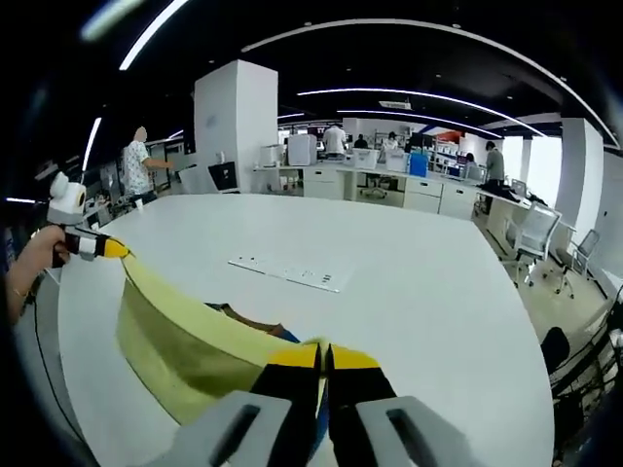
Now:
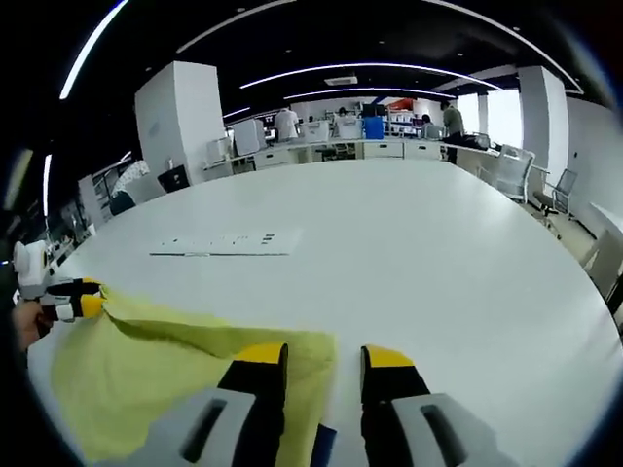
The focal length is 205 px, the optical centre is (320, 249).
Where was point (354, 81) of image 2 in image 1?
[408, 107]
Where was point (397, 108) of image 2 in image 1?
[445, 139]
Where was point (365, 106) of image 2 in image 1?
[414, 134]
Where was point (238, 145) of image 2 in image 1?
[289, 155]
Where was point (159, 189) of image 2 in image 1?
[210, 182]
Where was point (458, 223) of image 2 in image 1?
[449, 291]
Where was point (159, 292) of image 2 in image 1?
[248, 298]
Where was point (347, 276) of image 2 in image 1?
[370, 314]
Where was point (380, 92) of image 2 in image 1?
[430, 121]
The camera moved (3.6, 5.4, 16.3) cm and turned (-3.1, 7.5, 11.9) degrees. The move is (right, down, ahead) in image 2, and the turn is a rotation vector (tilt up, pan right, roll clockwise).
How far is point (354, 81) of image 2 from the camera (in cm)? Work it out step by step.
Same point in image 1: (408, 107)
Lens distortion: too large to triangulate
Depth by eye ≈ 433.2 cm
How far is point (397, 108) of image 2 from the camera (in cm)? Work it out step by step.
Same point in image 1: (445, 139)
Lens distortion: too large to triangulate
Depth by eye ≈ 460.1 cm
